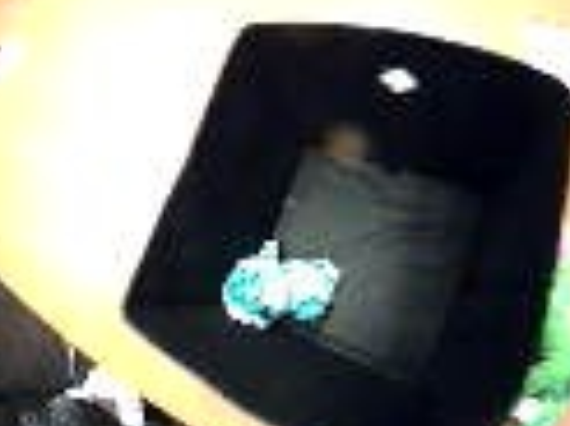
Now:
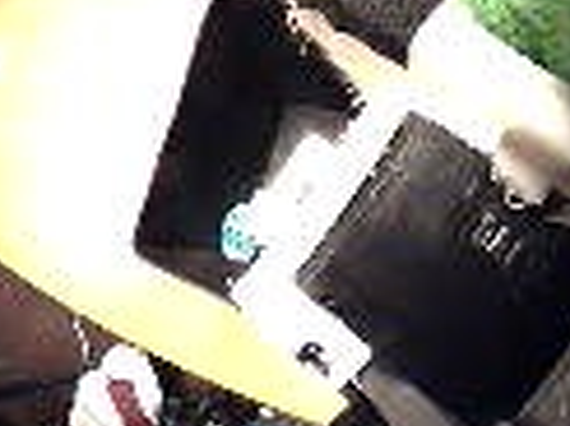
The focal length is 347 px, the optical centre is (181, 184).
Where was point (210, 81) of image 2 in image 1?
[232, 117]
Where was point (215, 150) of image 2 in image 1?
[230, 200]
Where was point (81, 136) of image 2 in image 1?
[86, 152]
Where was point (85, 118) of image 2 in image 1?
[93, 132]
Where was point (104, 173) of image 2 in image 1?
[106, 195]
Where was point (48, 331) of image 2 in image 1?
[35, 339]
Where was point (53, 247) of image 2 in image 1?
[46, 265]
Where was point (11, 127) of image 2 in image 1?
[17, 131]
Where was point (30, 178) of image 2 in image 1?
[30, 188]
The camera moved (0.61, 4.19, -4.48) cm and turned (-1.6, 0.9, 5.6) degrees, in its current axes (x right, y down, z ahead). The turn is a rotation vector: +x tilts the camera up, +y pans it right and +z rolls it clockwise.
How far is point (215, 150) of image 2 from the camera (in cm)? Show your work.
In image 1: (230, 200)
Lens distortion: small
Without the rotation = (230, 200) rotated by (1.6, -0.9, -5.6) degrees = (225, 186)
Disparity in y = 186 − 150 = 36 px
Pixels from centre = 186 − 184 = 2 px
Depth = (focal length × move down − pixels from centre × move ahead) ÷ disparity = (347 × 4.19 − 2 × (-4.48)) ÷ 36 = (1453.93 − (-8.96)) ÷ 36 = 1462.89 ÷ 36 = 40.6 cm
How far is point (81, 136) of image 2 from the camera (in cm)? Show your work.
In image 1: (86, 152)
Lens distortion: small
Without the rotation = (86, 152) rotated by (1.6, -0.9, -5.6) degrees = (77, 152)
Disparity in y = 152 − 136 = 16 px
Pixels from centre = 152 − 184 = -32 px
Depth = (focal length × move down − pixels from centre × move ahead) ÷ disparity = (347 × 4.19 − (-32) × (-4.48)) ÷ 16 = (1453.93 − 143.36) ÷ 16 = 1310.57 ÷ 16 = 81.9 cm
